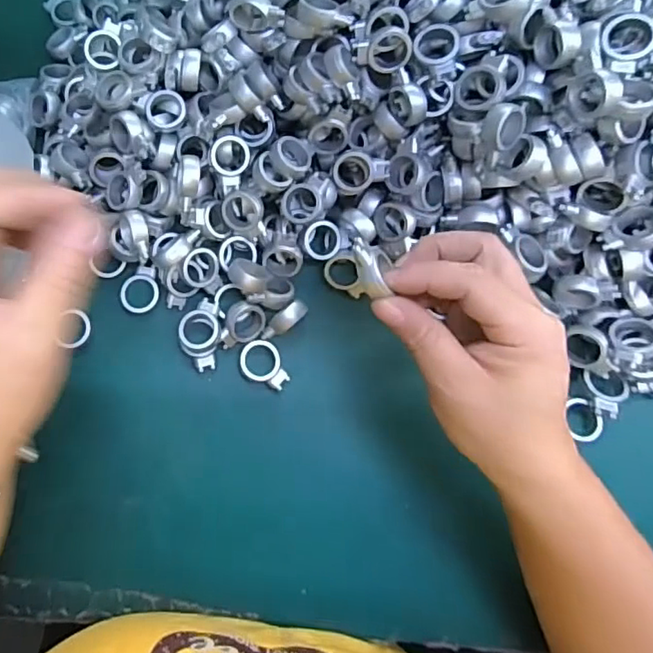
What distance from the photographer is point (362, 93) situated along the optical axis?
328 millimetres

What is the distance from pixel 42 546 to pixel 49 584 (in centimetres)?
2.1

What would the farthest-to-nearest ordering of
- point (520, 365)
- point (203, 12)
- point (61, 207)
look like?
1. point (203, 12)
2. point (520, 365)
3. point (61, 207)

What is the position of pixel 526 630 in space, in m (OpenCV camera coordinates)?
(0.102, 0.163, 0.370)

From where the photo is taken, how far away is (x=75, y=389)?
0.338 meters

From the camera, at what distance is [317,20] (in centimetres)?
30.7

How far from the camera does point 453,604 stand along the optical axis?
1.228ft

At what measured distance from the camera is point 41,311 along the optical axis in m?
0.185

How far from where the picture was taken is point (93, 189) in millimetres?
334

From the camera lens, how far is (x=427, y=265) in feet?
0.893

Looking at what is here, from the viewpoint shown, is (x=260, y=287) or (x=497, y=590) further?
(x=497, y=590)

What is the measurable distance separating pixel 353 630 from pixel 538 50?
0.351 m

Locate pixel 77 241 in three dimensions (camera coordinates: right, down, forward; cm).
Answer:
(-9.4, -3.3, 18.8)

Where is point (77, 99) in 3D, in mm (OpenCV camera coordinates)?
(-168, -153, 321)

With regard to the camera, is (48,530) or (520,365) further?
(48,530)

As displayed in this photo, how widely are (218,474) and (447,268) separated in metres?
0.190

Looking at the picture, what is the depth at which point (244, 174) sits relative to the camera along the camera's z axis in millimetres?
336

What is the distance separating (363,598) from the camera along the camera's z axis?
363 millimetres

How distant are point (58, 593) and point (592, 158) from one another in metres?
0.397

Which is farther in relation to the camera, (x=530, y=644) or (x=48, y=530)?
(x=530, y=644)

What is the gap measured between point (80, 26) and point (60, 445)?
0.298 meters

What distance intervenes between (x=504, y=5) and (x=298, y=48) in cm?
11.7

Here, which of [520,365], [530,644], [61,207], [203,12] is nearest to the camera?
[61,207]
